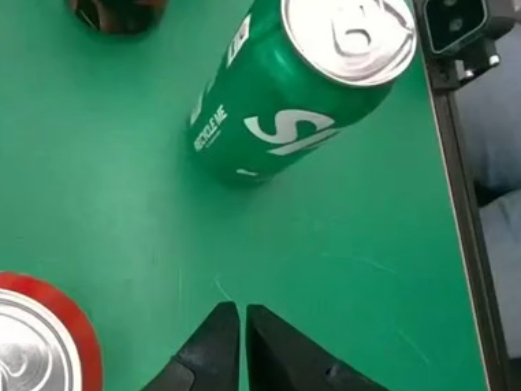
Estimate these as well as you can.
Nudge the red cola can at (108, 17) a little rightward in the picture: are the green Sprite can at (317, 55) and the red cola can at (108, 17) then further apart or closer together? closer together
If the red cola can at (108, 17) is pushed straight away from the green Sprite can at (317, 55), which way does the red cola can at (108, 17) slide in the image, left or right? left
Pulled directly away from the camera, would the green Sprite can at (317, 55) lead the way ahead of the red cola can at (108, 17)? no
